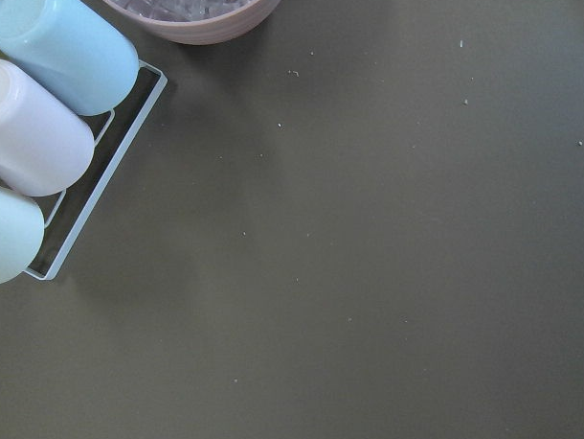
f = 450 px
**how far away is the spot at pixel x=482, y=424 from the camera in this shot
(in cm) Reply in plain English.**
The distance between the lens and the spot at pixel x=482, y=424 is 38.8 centimeters.

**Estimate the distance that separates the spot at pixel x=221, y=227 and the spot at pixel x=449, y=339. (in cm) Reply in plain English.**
The spot at pixel x=221, y=227 and the spot at pixel x=449, y=339 are 23.0 centimeters apart.

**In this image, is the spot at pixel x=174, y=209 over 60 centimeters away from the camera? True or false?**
False.

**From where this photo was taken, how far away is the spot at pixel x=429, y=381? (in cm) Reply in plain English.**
From the lens, the spot at pixel x=429, y=381 is about 39.4 centimeters away.

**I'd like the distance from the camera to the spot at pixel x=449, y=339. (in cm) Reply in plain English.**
The range from the camera to the spot at pixel x=449, y=339 is 39.8 centimeters.

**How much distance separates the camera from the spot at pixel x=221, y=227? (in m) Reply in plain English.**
The spot at pixel x=221, y=227 lies at roughly 0.417 meters from the camera.

